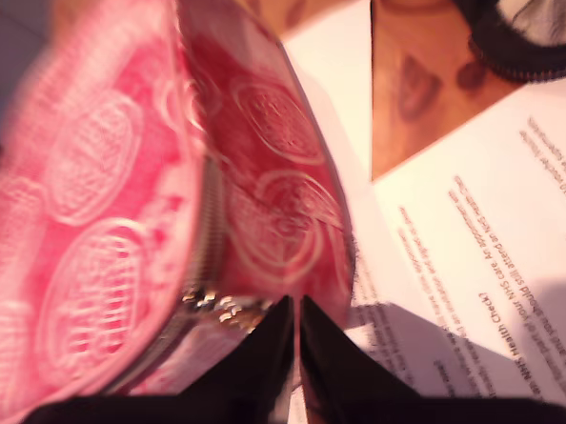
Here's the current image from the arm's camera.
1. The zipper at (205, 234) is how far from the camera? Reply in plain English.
Approximately 132 mm.
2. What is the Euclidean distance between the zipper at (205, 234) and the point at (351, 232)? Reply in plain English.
Close to 88 mm.
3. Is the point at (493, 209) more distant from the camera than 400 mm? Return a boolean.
False
